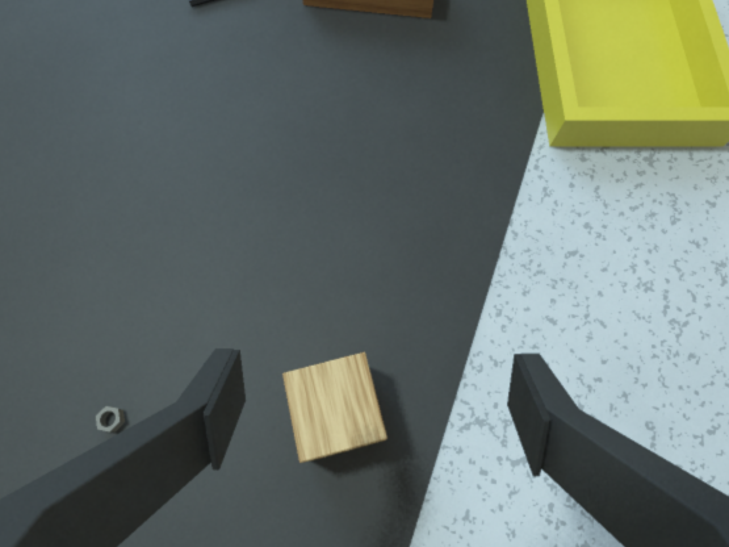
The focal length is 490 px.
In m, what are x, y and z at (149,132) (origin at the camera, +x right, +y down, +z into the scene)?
(-0.119, -0.078, 0.269)

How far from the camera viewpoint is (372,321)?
23.3 centimetres

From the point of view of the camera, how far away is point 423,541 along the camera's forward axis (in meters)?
0.203

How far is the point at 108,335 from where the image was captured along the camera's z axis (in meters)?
0.231

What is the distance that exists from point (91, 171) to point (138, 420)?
5.28 inches

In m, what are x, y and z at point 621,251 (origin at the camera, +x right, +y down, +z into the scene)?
(0.128, -0.011, 0.245)

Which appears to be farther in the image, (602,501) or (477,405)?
(477,405)

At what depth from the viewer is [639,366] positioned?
22.6 centimetres

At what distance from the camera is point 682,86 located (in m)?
0.274

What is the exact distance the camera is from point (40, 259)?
24.4cm

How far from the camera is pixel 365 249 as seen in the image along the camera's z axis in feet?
0.804

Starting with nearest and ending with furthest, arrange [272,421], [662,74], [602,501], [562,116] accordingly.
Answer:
[602,501] → [272,421] → [562,116] → [662,74]

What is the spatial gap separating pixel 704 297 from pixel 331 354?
18.0cm

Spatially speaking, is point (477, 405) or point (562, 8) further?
point (562, 8)

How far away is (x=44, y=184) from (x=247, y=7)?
0.158 meters

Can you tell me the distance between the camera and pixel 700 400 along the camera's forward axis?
221 mm

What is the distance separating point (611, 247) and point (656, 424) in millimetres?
83

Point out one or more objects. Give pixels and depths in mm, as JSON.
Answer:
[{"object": "tray", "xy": [629, 46], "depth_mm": 283}, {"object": "block", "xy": [334, 408], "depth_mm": 188}, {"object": "nut", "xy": [104, 416], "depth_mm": 217}]
